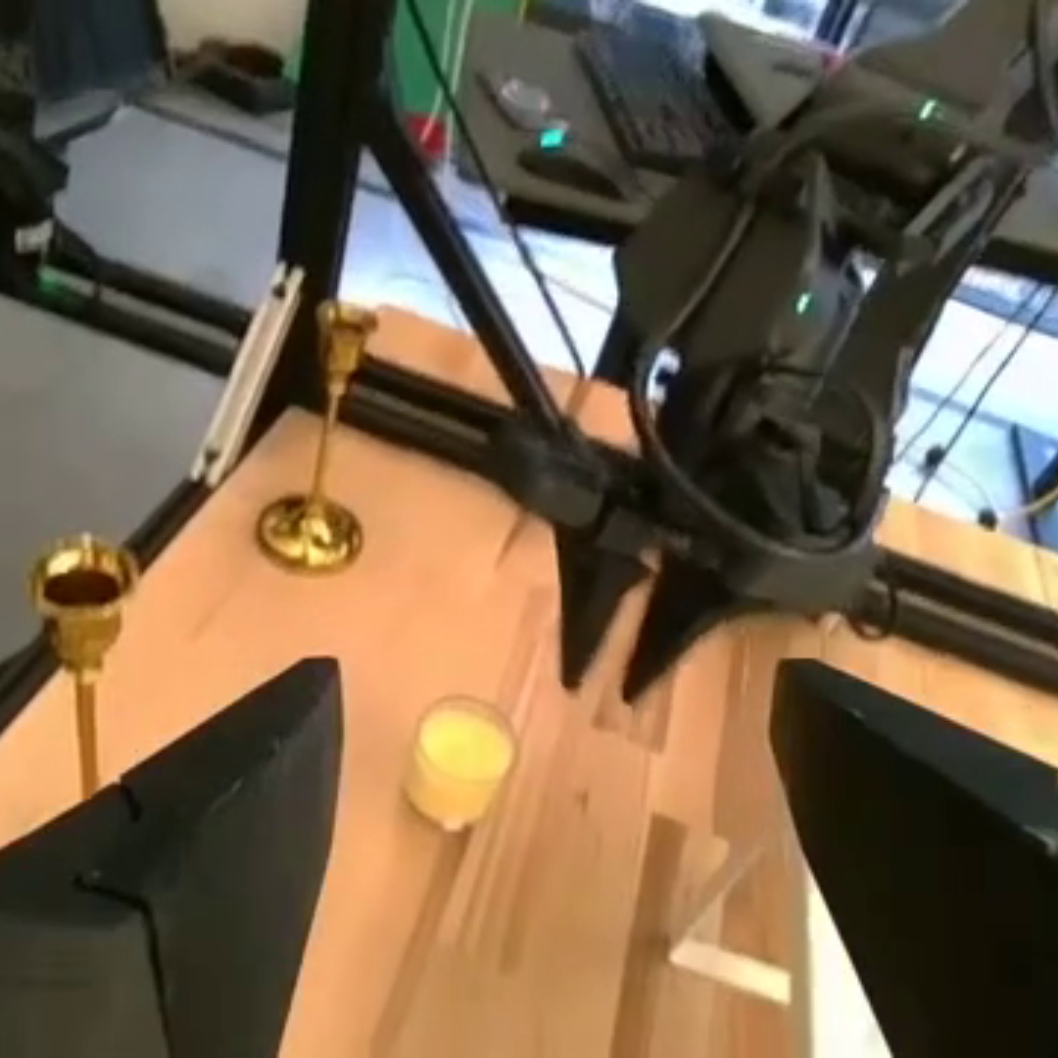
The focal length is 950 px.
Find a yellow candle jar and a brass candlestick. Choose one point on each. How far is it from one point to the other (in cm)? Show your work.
Yellow candle jar: at (462, 736), depth ≈ 47.4 cm
Brass candlestick: at (86, 574), depth ≈ 29.6 cm
Offset in the image plane ≈ 14.4 cm
Depth offset = 47.4 − 29.6 = 17.8 cm
Straight-line distance = √(offset in the image plane² + depth offset²) = √(14.4² + 17.8²) = 22.9 cm
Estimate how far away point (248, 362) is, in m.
0.63
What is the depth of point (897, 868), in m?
0.08
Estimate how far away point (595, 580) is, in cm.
39.2
